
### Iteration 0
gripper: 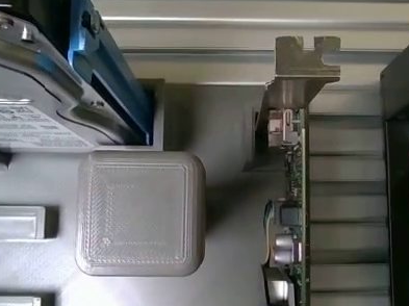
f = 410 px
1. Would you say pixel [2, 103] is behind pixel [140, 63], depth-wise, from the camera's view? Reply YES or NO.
NO.

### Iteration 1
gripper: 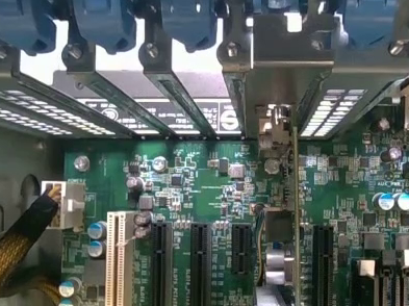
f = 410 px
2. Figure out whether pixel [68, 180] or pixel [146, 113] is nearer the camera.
It looks like pixel [146, 113] is nearer.
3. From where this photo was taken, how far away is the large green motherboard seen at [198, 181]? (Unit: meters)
The depth is 0.214 m.
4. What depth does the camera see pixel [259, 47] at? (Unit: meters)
About 0.104 m.
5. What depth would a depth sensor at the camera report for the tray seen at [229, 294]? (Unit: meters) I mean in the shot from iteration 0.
It's roughly 0.223 m from the lens.
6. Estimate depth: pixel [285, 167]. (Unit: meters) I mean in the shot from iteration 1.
Roughly 0.207 m.

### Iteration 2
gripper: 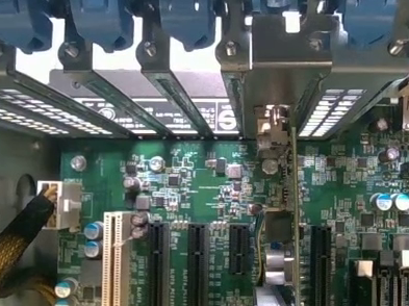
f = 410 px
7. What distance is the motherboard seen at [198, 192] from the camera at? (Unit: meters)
Roughly 0.213 m from the viewpoint.
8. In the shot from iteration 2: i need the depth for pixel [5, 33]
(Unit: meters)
The depth is 0.102 m.

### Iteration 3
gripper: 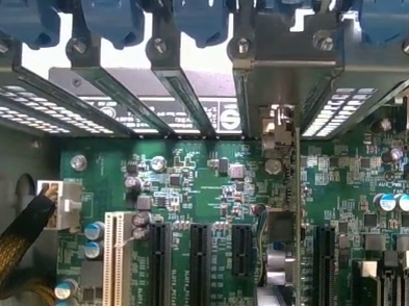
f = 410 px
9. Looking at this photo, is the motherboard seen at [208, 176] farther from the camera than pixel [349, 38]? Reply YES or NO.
YES.
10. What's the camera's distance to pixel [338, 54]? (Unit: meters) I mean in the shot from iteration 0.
It's about 0.250 m away.

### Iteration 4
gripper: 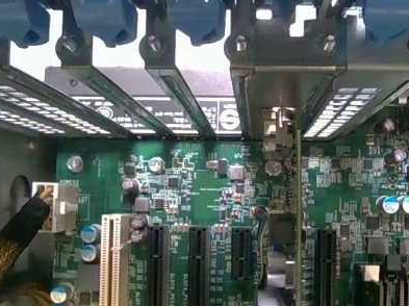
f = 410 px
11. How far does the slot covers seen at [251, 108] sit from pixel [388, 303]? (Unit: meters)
About 0.122 m, straight-line.
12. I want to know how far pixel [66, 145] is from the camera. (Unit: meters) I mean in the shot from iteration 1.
It's about 0.225 m away.
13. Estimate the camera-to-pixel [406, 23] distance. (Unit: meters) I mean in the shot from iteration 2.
That's 0.100 m.
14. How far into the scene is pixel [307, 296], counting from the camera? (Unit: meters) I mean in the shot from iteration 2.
The camera is 0.198 m from pixel [307, 296].
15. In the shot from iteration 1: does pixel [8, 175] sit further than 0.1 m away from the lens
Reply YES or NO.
YES.
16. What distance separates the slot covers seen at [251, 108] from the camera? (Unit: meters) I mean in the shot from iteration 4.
Close to 0.137 m.
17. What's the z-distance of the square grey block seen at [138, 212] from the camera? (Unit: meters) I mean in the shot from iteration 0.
The camera is 0.092 m from the square grey block seen at [138, 212].
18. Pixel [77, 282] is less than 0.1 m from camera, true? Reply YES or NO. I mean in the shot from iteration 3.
NO.
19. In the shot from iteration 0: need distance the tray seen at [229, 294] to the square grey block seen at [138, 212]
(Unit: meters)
Around 0.150 m, point to point.
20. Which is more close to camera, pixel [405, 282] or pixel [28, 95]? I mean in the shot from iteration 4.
I'd say pixel [28, 95].
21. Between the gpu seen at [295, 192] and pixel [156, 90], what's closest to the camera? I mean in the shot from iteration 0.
The gpu seen at [295, 192], I think.
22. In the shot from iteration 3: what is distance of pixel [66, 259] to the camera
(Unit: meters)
It's about 0.213 m away.
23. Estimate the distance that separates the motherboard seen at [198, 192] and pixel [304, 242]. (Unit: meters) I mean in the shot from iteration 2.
Estimated: 0.060 m.
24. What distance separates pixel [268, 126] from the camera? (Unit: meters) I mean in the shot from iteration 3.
The depth is 0.156 m.
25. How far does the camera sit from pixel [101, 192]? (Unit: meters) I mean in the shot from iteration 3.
Looks like 0.216 m.
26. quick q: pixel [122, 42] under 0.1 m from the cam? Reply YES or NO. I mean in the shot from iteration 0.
NO.
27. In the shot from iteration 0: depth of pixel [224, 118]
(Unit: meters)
It's 0.242 m away.
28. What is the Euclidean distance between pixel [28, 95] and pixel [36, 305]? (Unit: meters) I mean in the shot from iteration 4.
Close to 0.124 m.
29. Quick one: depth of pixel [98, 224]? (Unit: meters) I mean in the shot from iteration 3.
It's 0.209 m away.
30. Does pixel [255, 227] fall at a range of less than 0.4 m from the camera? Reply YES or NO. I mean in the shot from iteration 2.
YES.
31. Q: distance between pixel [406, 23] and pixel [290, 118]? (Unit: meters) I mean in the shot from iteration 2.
My estimate is 0.064 m.
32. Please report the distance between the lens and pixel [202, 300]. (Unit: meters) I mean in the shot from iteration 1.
Roughly 0.205 m from the viewpoint.
